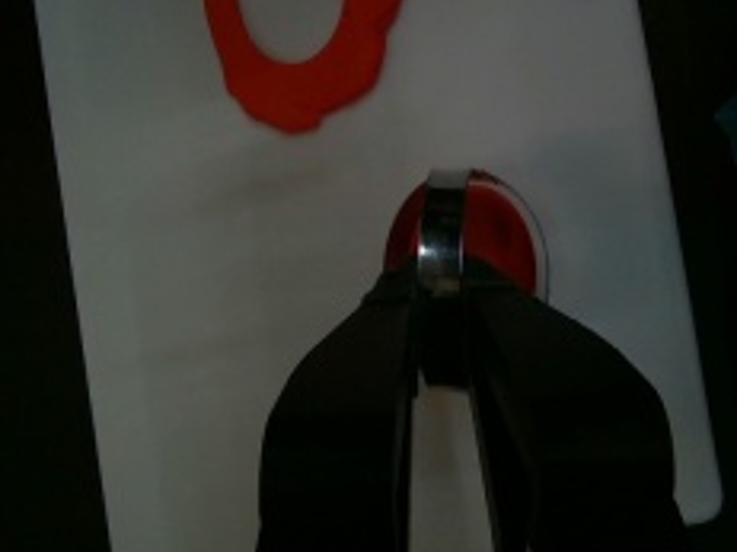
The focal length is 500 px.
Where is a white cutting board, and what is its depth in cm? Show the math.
Location: (215, 247)
Opposite edges: (69, 215), (659, 128)
Size in pixels = √((659 - 69)² + (215 - 128)²) = 596 px
Real size ≈ 26.9 cm
Depth = focal length × real size / size in pixels = 500 × 26.9 / 596 = 22.6 cm
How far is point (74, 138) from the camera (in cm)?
24.0
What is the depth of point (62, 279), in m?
0.244
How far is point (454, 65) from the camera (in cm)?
21.0
